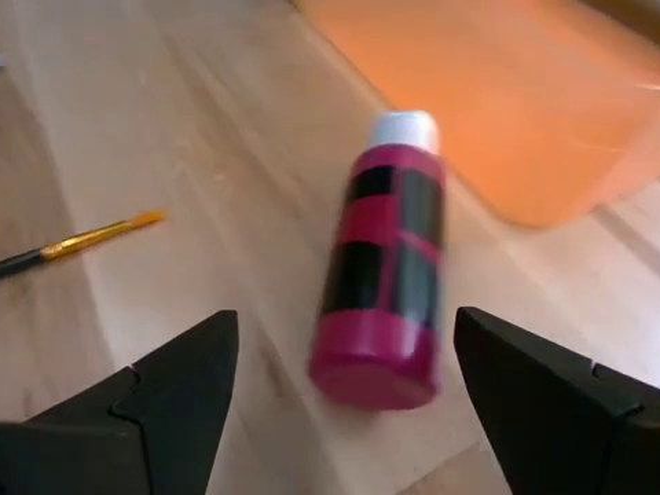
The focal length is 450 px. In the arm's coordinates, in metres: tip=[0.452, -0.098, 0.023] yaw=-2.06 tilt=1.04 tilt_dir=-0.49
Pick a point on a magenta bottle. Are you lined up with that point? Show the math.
Magenta bottle: at (385, 277)
Spot straight below the gripper: (356, 322)
Error right in the picture ≈ 0.008 m
Error up in the picture ≈ 0.009 m
Picture right, in the arm's axes = (cos(yaw), sin(yaw)) = (cos(-2.06), sin(-2.06)) = (-0.470, -0.883)
Picture up, in the arm's axes = (-sin(yaw), cos(yaw)) = (0.883, -0.470)
Move = error right * picture right + error up * picture up = 0.008 * (-0.470, -0.883) + 0.009 * (0.883, -0.470) = (0.004, -0.011) m
Target = tip + move = (0.452, -0.098) + (0.004, -0.011) = (0.456, -0.109) m
Length of the move = sqrt(0.004^2 + (-0.011)^2) = 0.012 m
Lined up (within 0.02 m)? 0.012 < 0.02, so yes
